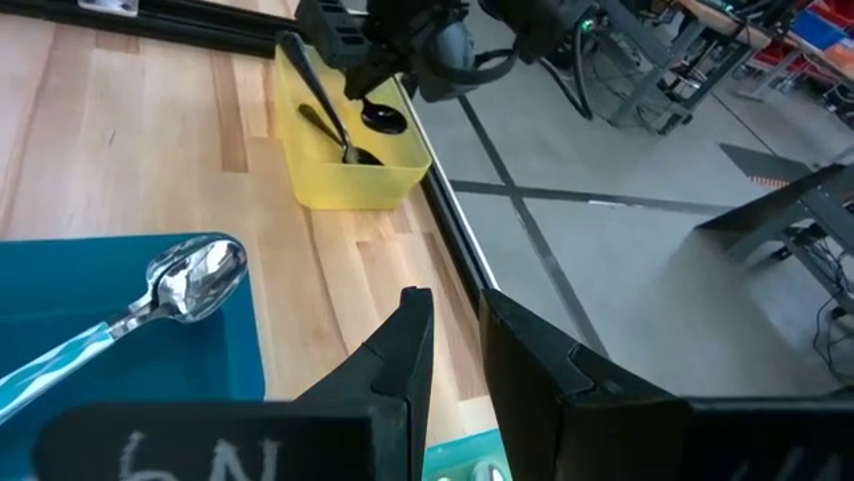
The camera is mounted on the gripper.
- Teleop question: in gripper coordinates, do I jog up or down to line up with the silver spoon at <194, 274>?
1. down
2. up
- 1. down
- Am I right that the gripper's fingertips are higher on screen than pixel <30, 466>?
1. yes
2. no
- 1. yes
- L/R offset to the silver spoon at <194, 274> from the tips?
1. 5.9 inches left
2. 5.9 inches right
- 1. 5.9 inches left
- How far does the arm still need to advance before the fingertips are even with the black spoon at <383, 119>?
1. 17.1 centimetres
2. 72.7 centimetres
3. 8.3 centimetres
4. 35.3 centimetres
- 4. 35.3 centimetres
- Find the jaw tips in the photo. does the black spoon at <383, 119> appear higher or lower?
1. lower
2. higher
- 2. higher
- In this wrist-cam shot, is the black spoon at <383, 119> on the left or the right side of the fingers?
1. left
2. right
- 1. left
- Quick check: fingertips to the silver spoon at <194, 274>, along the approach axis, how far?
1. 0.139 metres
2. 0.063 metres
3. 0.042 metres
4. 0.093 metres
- 1. 0.139 metres
